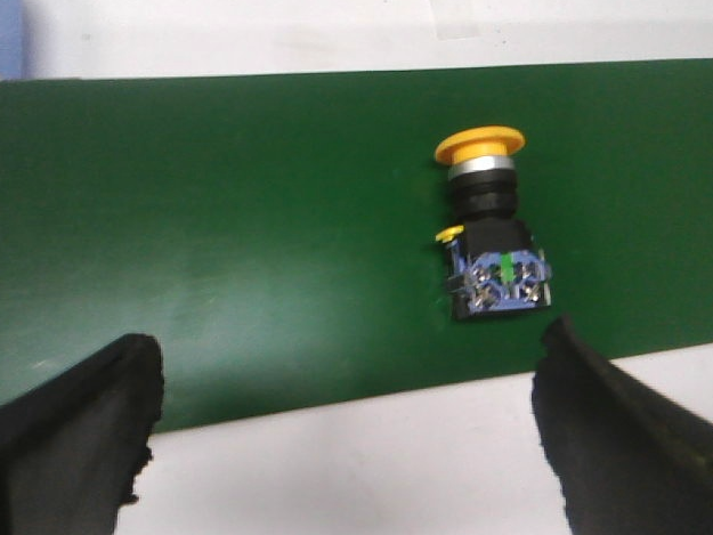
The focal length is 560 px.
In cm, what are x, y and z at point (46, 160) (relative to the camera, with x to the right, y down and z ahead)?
(-13.1, -4.5, 23.6)

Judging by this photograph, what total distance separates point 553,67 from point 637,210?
0.086 metres

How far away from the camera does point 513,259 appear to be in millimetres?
248

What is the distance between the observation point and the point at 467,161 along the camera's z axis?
10.05 inches

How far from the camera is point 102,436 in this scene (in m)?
0.084

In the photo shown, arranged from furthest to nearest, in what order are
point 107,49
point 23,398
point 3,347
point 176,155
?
point 107,49
point 176,155
point 3,347
point 23,398

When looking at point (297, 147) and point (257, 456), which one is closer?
point (297, 147)

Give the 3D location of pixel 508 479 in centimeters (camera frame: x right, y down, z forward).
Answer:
(8.2, 11.5, 31.1)

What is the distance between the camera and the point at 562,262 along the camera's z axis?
0.272 m

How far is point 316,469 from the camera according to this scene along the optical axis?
294 millimetres

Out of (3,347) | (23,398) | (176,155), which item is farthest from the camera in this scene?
(176,155)

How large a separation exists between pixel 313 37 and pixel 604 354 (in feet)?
0.815

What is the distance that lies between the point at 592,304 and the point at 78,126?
0.813ft

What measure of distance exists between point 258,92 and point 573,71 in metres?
0.167

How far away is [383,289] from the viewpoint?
0.252 metres

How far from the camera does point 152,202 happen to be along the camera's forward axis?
0.241 metres

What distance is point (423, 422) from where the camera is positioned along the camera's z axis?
310 mm

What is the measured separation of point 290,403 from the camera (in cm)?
23.4

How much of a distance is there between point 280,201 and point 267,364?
0.072 m

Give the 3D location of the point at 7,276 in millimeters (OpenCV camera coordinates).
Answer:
(-138, 3, 224)

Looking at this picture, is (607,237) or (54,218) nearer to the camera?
(54,218)

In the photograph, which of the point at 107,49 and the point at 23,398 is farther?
the point at 107,49

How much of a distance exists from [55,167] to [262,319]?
0.356ft
